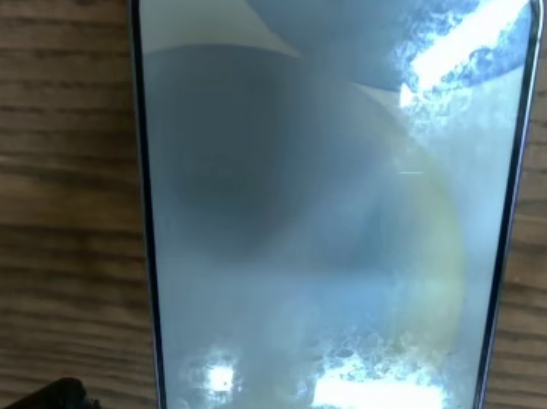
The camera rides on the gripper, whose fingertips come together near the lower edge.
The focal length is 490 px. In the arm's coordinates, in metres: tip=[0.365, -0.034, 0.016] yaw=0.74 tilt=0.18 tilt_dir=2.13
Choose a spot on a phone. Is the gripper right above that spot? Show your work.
Phone: at (334, 73)
Where the gripper would land: (324, 366)
Gap right in the image ≈ 0.001 m
Gap up in the image ≈ 0.062 m
Image right, in the arm's axes = (cos(yaw), sin(yaw)) = (cos(0.74), sin(0.74)) = (0.738, 0.674)
Image up, in the arm's axes = (-sin(yaw), cos(yaw)) = (-0.674, 0.738)
Move = gap right · image right + gap up · image up = 0.001 · (0.738, 0.674) + 0.062 · (-0.674, 0.738) = (-0.041, 0.046) m
New position = tip + move = (0.365, -0.034) + (-0.041, 0.046) = (0.324, 0.012) m
Length of the move = √((-0.041)² + 0.046²) = 0.062 m
Lined up (within 0.02 m)? 0.062 ≥ 0.02, so no
